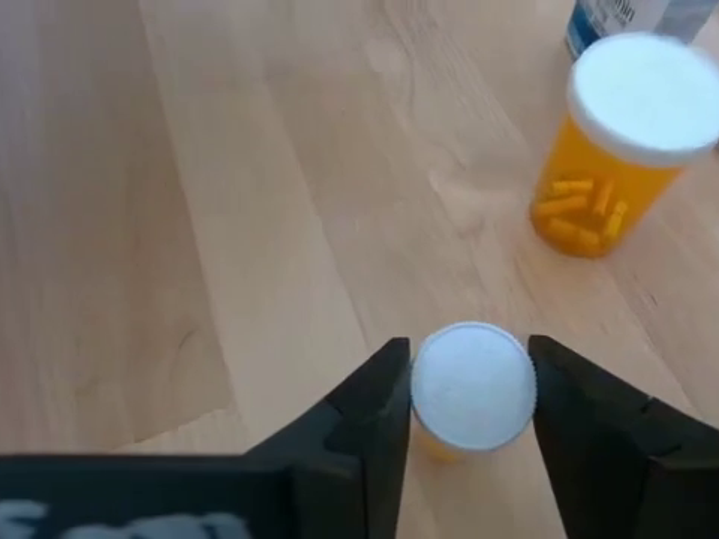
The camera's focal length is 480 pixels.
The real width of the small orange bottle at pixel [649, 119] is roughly 3.9 centimeters.
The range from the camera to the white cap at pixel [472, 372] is 9.4 centimeters.
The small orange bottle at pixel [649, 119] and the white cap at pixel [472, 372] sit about 8.5 centimeters from each other.
